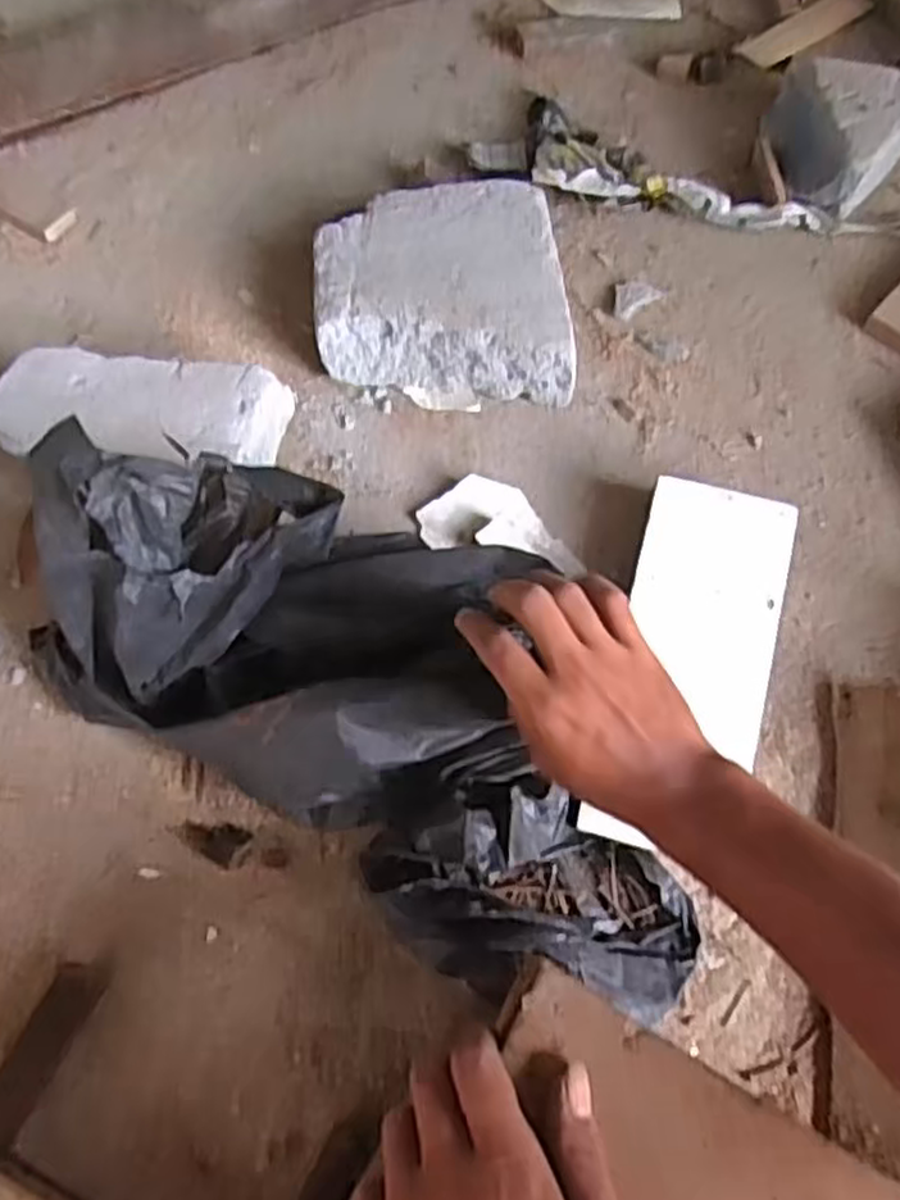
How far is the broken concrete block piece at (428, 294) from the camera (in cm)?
73.4
